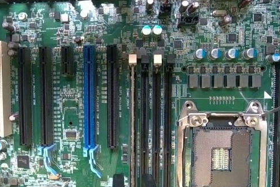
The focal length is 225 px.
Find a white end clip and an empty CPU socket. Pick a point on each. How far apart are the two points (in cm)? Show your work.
White end clip: at (132, 59), depth ≈ 18.2 cm
Empty CPU socket: at (218, 158), depth ≈ 19.7 cm
Difference in the image plane ≈ 11.5 cm
Depth difference = 19.7 - 18.2 = 1.5 cm
Total distance = √(difference in the image plane² + depth difference²) = √(11.5² + 1.5²) = 11.6 cm
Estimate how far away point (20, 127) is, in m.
0.205
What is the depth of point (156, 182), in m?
0.201
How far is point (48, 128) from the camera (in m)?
0.203
